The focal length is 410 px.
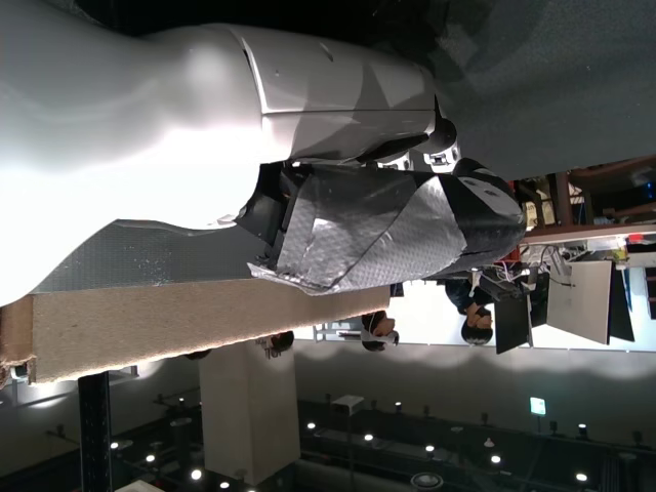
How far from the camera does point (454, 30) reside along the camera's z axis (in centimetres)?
20.8

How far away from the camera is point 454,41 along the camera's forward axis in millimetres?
218

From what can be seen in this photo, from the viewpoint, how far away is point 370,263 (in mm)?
138
